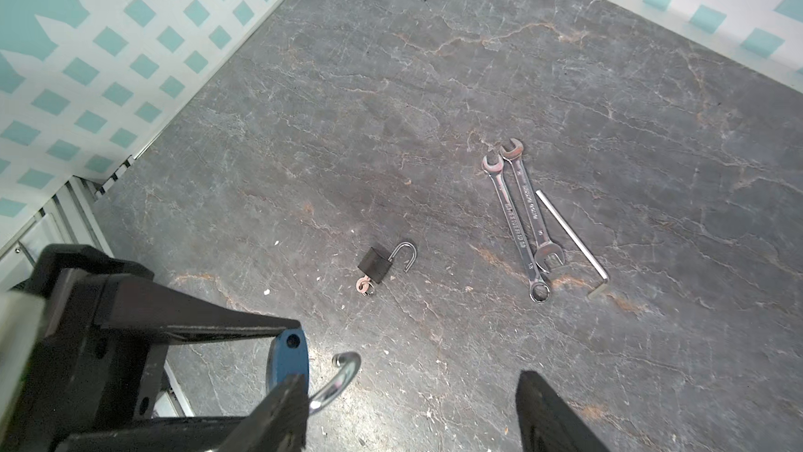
**If your gaze crosses the photo side to side and lands on the black padlock at pixel (377, 264) later than the hex key at pixel (571, 240), which edge is it heading toward, left or right?**
Left.

**Moving a pointer leftward across the image, is the hex key at pixel (571, 240) reached after the black padlock at pixel (377, 264)?**
No.

